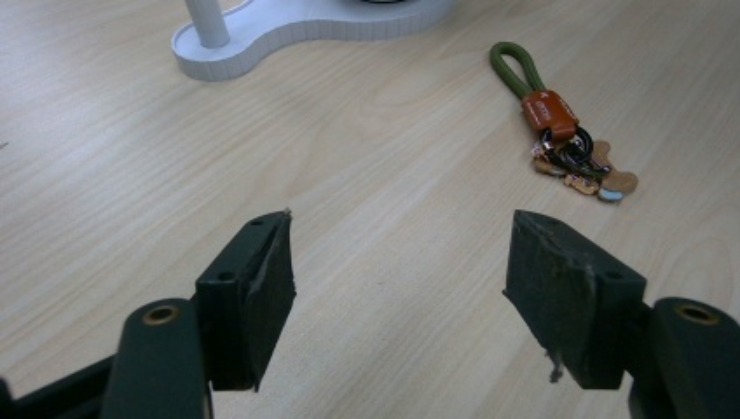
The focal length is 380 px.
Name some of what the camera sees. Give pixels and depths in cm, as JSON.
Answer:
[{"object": "white stand", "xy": [297, 30], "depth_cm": 27.8}]

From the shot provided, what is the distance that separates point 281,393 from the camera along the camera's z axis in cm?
14.9

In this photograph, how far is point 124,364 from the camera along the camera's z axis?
0.056m

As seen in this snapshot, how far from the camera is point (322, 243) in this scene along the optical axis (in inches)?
7.36

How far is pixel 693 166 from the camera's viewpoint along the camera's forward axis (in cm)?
22.2

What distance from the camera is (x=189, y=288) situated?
17.2cm

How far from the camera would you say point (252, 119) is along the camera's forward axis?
235mm

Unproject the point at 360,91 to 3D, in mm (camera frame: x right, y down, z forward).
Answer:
(-6, -79, 252)

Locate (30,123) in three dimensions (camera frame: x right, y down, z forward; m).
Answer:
(-0.208, -0.053, 0.230)

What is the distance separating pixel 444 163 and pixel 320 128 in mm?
78

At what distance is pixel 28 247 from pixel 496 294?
0.739ft

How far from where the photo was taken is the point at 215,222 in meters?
0.193

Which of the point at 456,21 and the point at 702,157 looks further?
the point at 456,21

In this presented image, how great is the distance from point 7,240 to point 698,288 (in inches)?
13.16

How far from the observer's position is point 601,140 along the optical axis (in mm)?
232

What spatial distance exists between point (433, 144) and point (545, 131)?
2.53 inches

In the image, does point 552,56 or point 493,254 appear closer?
point 493,254
